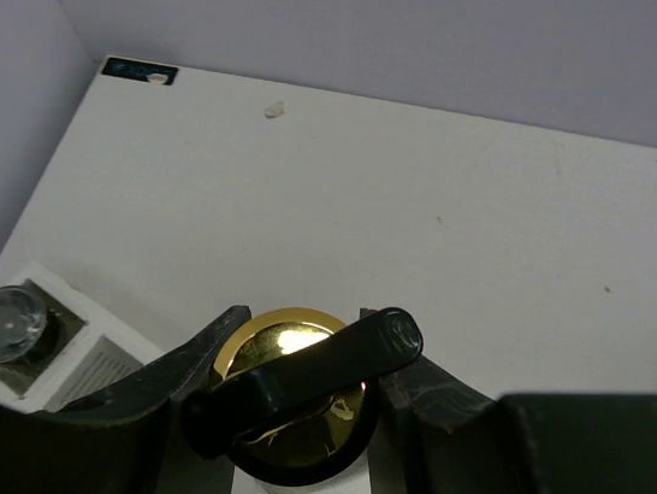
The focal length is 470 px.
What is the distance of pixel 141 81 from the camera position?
672mm

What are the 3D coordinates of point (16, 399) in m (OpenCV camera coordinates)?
(-0.246, 0.120, 0.360)

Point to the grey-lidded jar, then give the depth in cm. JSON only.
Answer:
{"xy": [9, 323], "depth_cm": 36.0}

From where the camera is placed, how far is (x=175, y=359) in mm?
98

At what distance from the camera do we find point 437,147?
0.625 meters

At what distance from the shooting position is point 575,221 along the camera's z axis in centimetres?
58.0

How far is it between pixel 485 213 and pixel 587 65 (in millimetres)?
199

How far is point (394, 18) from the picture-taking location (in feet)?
1.783

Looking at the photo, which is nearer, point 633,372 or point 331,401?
point 331,401

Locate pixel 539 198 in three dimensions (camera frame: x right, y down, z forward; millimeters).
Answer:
(264, -61, 594)

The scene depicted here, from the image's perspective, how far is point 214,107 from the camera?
2.140 feet

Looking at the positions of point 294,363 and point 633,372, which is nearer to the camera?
point 294,363

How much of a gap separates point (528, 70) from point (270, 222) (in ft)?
1.172

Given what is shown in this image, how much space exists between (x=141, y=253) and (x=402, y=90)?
1.298ft

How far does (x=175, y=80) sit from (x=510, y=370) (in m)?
0.579

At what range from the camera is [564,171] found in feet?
2.001

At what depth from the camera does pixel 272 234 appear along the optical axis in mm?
570

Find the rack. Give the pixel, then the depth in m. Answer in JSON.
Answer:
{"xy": [90, 363], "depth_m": 0.387}
